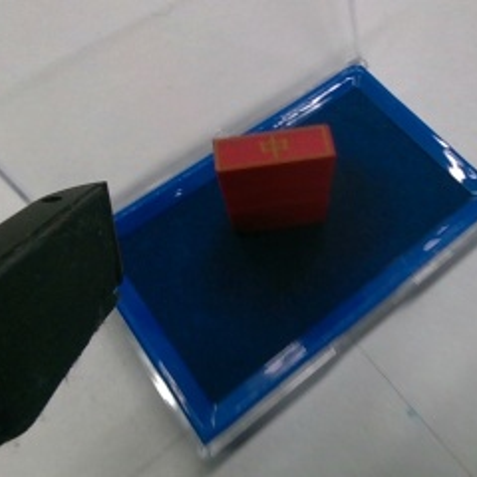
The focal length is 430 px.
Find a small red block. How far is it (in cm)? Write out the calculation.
Pixel: (275, 177)
Edge pixels: (222, 187), (332, 172)
Apparent size = √((332 - 222)² + (187 - 172)²) = 111 px
Real size ≈ 3.2 cm
Depth = focal length · real size / apparent size = 430 · 3.2 / 111 = 12.4 cm
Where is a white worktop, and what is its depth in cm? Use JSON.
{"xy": [80, 90], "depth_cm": 19.6}
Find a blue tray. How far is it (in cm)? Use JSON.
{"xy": [318, 299], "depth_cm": 14.3}
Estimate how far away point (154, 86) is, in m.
0.20
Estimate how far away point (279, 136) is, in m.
0.12
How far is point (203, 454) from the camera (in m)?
0.14
